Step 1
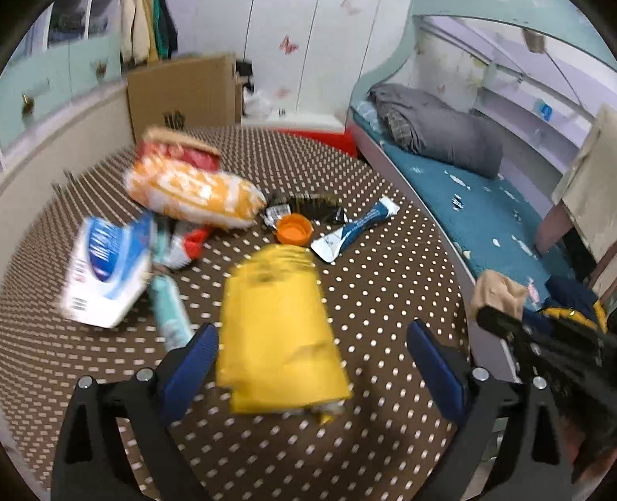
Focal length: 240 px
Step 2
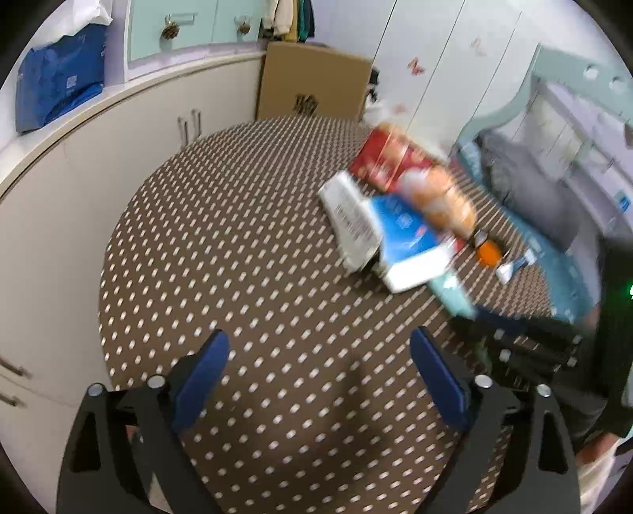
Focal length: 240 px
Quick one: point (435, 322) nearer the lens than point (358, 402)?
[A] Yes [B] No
B
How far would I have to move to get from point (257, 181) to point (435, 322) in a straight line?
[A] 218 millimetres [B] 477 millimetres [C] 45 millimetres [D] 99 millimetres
A
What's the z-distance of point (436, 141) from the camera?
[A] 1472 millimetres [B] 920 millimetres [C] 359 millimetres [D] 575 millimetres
A
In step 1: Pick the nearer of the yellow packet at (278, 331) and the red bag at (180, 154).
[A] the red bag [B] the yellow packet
B
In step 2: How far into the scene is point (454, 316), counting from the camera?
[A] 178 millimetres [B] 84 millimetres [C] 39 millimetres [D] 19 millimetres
A
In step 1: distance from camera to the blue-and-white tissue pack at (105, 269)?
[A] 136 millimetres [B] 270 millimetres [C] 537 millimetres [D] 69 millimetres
A
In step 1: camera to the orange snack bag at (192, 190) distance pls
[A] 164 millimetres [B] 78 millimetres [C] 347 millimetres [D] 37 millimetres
A
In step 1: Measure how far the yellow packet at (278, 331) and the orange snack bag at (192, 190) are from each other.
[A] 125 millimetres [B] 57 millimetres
A
